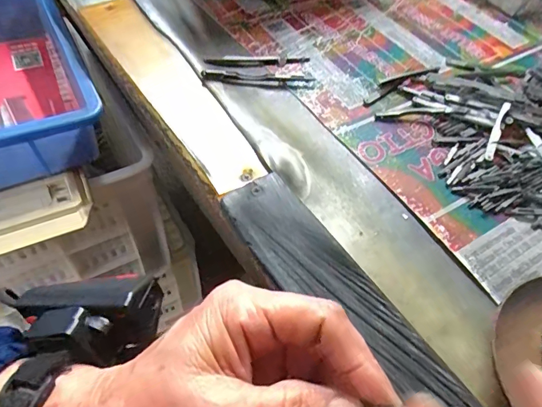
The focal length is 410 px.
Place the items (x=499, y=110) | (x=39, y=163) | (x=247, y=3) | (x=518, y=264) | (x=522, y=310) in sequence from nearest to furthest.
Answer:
(x=522, y=310), (x=518, y=264), (x=499, y=110), (x=39, y=163), (x=247, y=3)

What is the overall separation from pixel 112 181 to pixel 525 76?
0.443 m

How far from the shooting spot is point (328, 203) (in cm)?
30.3

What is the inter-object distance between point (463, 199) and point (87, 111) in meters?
0.330

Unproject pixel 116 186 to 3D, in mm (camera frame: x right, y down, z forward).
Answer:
(-173, -19, 461)

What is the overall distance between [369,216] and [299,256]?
66 mm

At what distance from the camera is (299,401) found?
152 millimetres

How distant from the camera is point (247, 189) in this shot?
29.4 centimetres

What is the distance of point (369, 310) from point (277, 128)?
0.543 ft

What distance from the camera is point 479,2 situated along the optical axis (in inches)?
19.77

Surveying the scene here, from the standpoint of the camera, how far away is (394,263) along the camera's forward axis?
280 millimetres

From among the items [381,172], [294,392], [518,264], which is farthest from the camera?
[381,172]

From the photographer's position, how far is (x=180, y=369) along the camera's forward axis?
0.499ft

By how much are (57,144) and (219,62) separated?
0.561 feet

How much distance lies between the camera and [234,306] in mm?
165

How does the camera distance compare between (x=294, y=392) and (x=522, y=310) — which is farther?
(x=522, y=310)

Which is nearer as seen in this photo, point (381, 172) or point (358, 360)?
point (358, 360)

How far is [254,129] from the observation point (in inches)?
13.21

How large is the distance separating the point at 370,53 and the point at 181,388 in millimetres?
375

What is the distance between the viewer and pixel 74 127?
37.9 centimetres

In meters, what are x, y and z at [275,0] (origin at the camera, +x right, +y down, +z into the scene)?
(0.005, -0.233, 0.471)

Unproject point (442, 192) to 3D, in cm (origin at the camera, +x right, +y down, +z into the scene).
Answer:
(13.2, -0.8, 31.5)

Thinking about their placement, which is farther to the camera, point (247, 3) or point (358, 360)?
point (247, 3)
